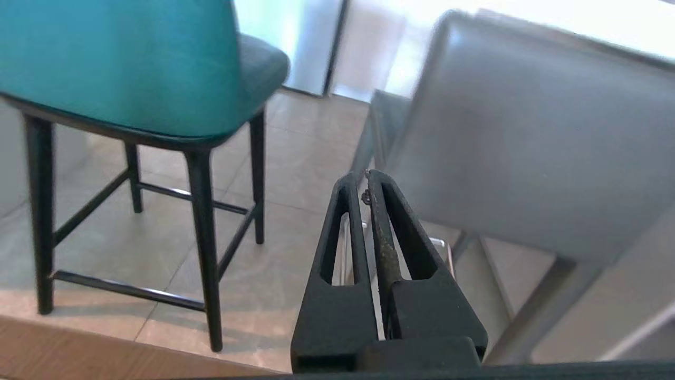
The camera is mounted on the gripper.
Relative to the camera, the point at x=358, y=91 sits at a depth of 2.285 metres.
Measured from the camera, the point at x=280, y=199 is 1.332 metres away.
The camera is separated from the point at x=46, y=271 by 0.723 metres.
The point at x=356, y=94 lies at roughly 2.292 metres from the camera.
